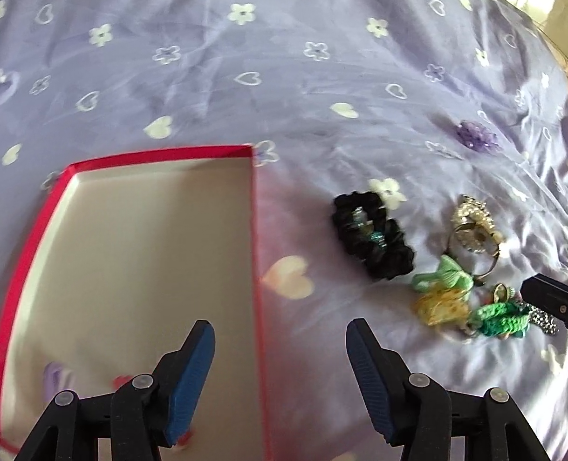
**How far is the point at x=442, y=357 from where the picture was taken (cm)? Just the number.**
17.5

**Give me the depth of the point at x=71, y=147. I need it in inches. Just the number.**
11.4

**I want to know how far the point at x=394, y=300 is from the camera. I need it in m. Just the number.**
0.209

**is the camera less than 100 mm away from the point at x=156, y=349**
No.

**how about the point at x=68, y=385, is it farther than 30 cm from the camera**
No.

